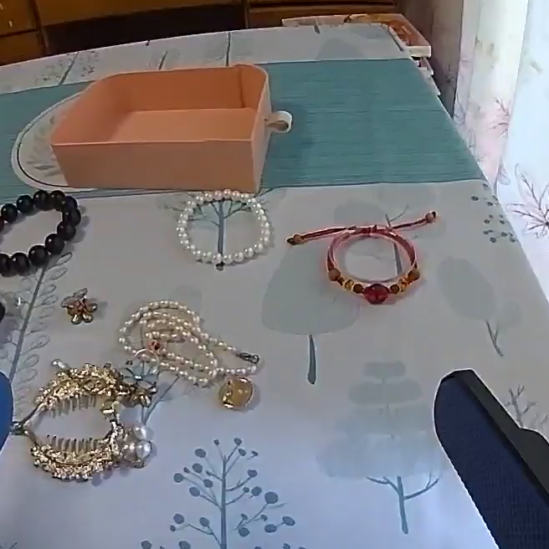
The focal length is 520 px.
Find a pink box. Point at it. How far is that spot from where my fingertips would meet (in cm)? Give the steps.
Where the fingertips would meet: at (226, 375), depth ≈ 12.9 cm
Pink box: at (160, 113), depth ≈ 50.5 cm
Forward = object depth - fingertip depth = 50.5 - 12.9 = 37.6 cm
Right of the fingertips ≈ -6.4 cm
Down from the fingertips ≈ -15.7 cm
Straight-line distance = sqrt(forward^2 + right^2 + down^2) = sqrt(37.6^2 + (-6.4)^2 + (-15.7)^2) = 41.2 cm
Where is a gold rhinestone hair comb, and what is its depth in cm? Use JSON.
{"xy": [100, 389], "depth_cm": 28.5}
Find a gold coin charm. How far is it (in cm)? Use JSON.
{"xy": [239, 392], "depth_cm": 27.4}
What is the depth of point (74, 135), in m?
0.447
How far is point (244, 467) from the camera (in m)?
0.243
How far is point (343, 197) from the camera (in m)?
0.384
